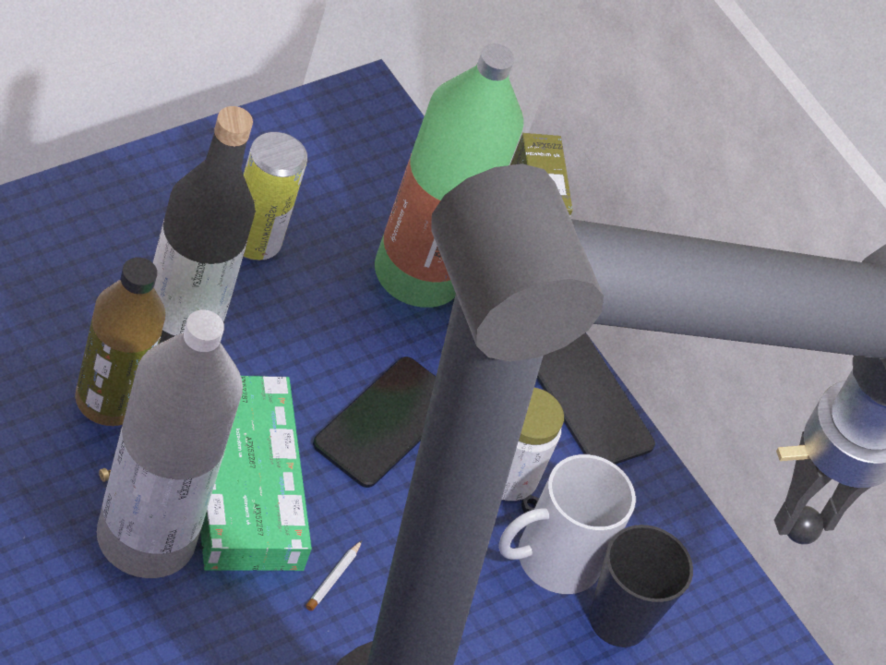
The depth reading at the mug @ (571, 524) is 2.51 metres.
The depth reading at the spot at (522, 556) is 2.57 metres.
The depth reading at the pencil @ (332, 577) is 2.54 metres.
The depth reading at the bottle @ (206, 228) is 2.50 metres.
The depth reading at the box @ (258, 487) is 2.54 metres.
